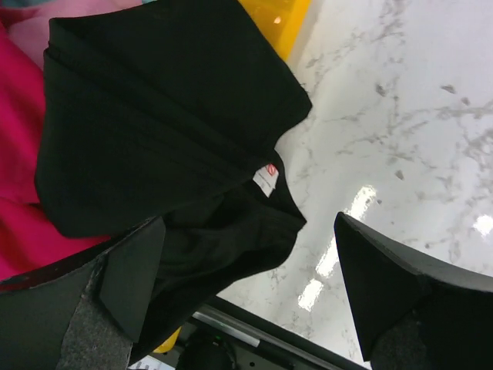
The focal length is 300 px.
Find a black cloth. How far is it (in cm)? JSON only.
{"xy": [172, 98], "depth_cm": 17.7}
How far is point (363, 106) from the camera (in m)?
0.296
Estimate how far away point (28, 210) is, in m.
0.189
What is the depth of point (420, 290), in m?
0.074
